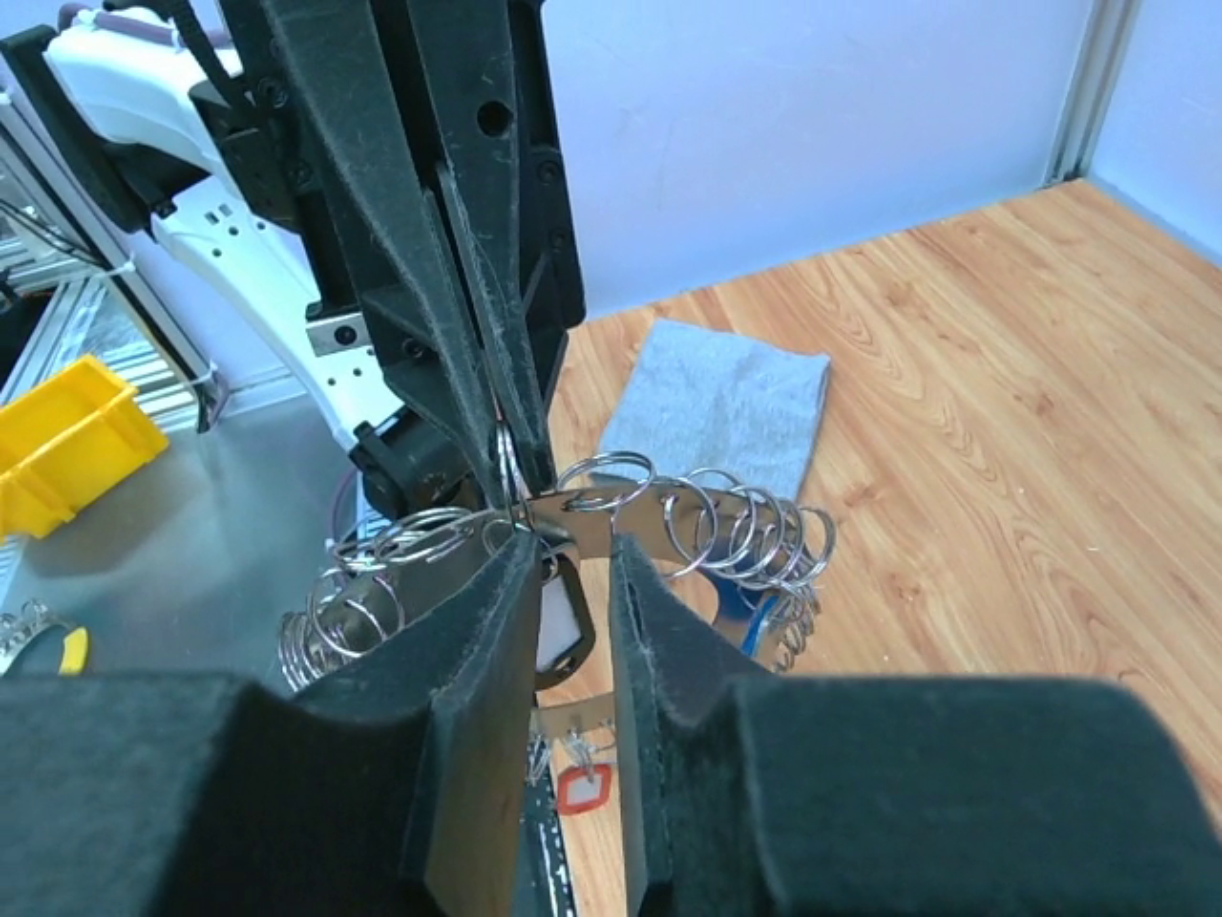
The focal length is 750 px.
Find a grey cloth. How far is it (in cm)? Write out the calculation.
Pixel: (715, 400)
Edge pixels: (627, 387), (816, 432)
Size in pixels = sqrt((816 - 627)^2 + (432 - 387)^2) = 194 px
Physical size: about 17.6 cm
Depth = focal length * physical size / size in pixels = 750 * 17.6 / 194 = 68.0 cm
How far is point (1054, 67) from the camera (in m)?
0.79
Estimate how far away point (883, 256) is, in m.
0.80
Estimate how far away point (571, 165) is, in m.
0.76
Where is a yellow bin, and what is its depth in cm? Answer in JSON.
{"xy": [79, 434], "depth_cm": 69.7}
